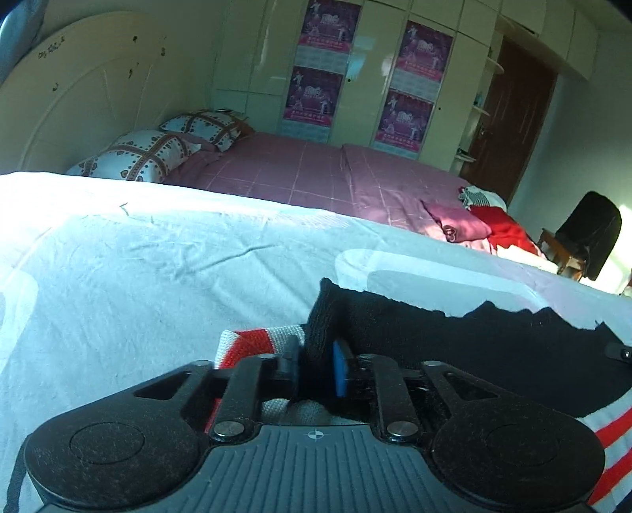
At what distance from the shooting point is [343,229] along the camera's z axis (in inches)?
11.10

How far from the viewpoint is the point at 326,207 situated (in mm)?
988

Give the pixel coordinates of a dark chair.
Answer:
(589, 233)

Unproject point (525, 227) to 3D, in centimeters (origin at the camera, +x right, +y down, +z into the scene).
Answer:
(241.8, -52.4, 275.0)

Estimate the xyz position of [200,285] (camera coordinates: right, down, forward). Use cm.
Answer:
(-7.5, 0.8, 18.5)

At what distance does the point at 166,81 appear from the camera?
1.161m

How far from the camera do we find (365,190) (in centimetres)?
107.8

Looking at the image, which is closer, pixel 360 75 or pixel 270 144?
pixel 270 144

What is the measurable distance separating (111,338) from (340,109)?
233.4 cm

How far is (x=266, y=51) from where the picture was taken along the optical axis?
1737 mm

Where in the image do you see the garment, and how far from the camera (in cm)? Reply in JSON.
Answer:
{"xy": [454, 339], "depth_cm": 17.6}

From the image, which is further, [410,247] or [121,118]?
[121,118]

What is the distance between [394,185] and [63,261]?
1.194m

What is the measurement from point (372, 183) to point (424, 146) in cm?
146.3

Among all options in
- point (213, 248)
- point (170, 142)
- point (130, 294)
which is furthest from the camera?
point (170, 142)

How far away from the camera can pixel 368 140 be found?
7.216 feet

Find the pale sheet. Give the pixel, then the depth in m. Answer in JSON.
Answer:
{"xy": [138, 276], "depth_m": 0.178}

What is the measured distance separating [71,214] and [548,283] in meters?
0.568

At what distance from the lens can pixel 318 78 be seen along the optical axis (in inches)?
74.44

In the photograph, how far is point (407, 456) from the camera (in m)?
0.054
